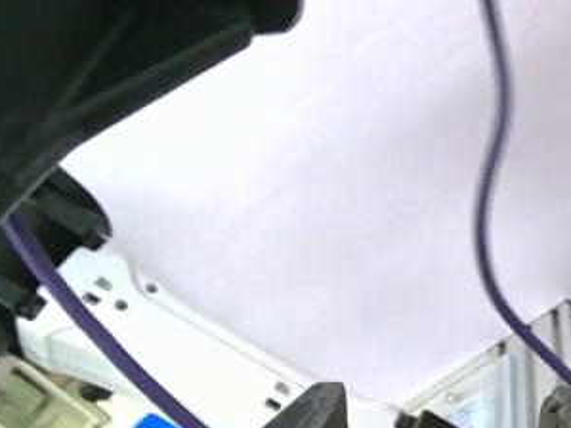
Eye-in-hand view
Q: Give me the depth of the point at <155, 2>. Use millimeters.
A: About 118 mm.
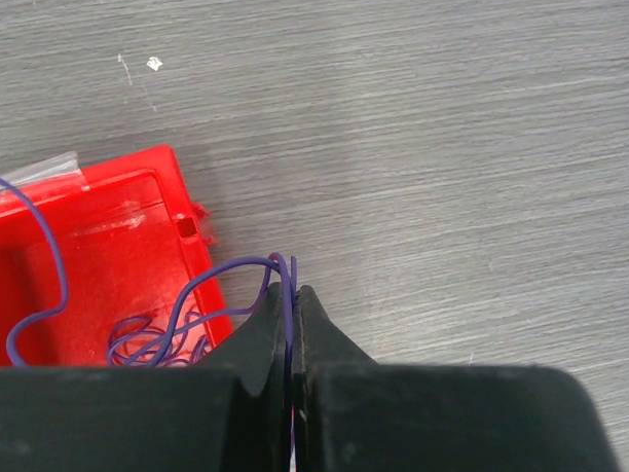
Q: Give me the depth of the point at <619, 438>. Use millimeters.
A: About 283 mm.
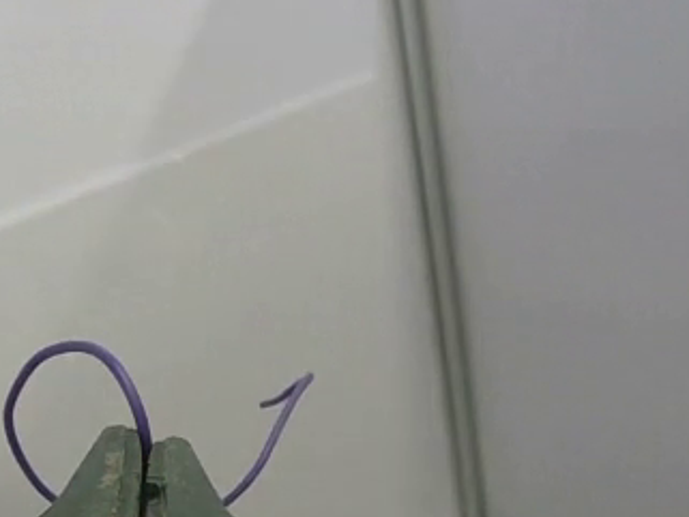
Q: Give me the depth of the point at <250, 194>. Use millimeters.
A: About 871 mm.
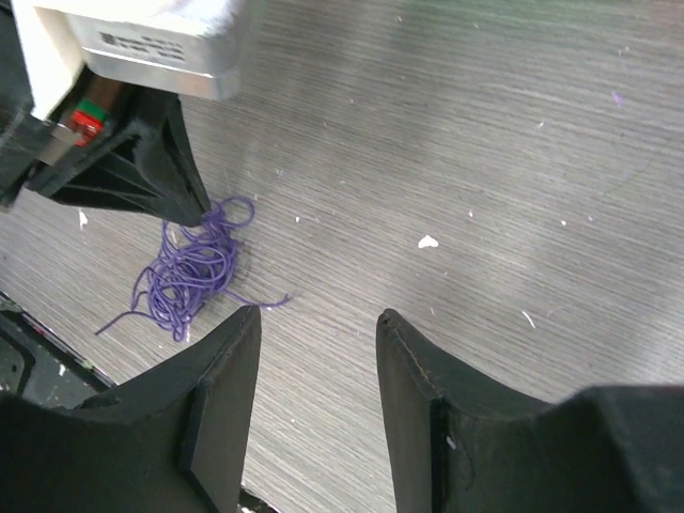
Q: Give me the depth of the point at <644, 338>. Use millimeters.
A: About 217 mm.
